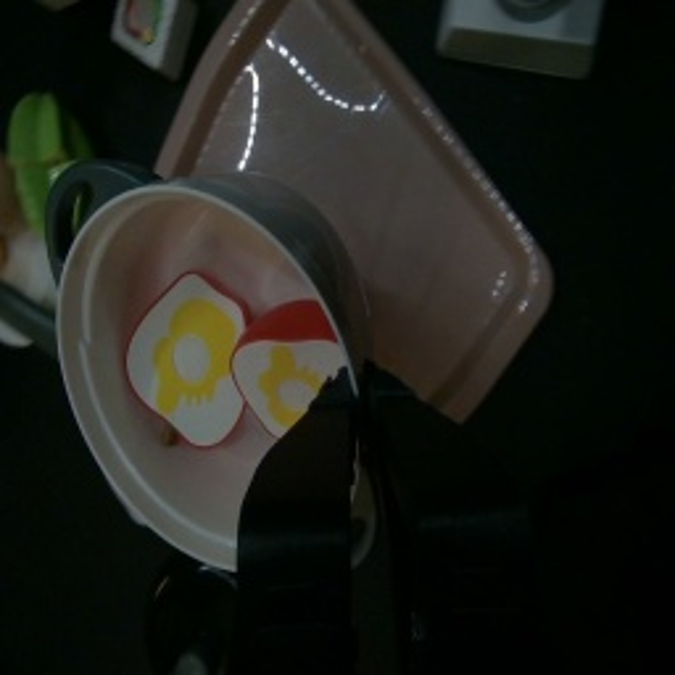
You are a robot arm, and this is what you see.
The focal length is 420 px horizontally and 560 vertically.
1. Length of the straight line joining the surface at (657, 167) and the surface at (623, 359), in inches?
~2.9 inches
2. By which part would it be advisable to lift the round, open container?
By its dark side handle
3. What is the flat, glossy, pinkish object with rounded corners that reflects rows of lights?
A tray or board
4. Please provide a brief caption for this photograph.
Gripper at a toy pot in dim light
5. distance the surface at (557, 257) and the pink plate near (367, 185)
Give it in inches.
~4.2 inches
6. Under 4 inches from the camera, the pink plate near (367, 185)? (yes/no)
no
